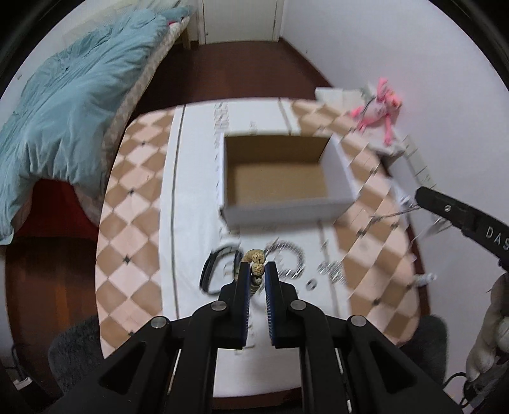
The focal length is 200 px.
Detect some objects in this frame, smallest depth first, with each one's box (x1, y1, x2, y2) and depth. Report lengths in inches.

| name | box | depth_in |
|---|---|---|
| black bracelet | [199, 245, 243, 295] | 9.8 |
| silver ring | [306, 278, 317, 291] | 10.2 |
| white cardboard box | [219, 134, 358, 227] | 12.6 |
| pink plush toy | [350, 78, 402, 146] | 24.4 |

